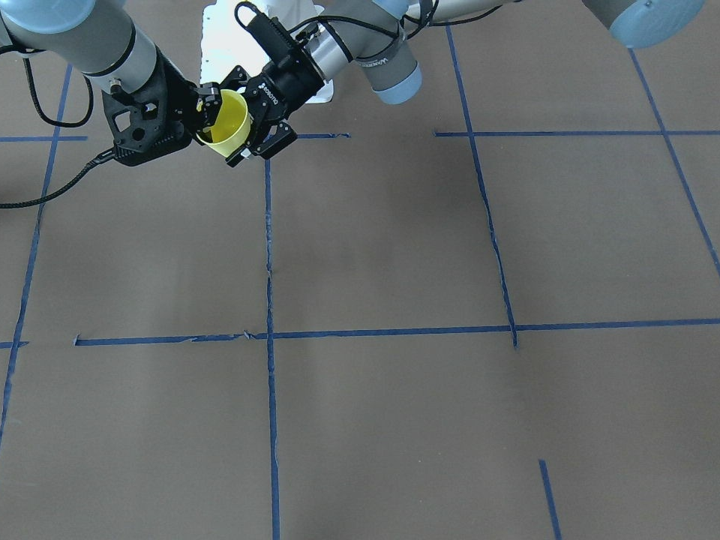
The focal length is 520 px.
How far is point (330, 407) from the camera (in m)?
0.790
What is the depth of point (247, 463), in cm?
75.6
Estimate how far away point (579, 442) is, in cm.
78.4
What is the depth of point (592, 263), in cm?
91.8
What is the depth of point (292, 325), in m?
0.844
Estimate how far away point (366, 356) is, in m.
0.824
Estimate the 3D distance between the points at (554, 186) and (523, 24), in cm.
42.9
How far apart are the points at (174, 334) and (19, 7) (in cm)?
51.4
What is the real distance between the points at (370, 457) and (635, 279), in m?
0.569
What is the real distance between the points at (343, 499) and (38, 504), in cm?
42.8
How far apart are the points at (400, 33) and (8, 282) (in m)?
0.725
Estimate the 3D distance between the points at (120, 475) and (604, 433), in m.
0.726
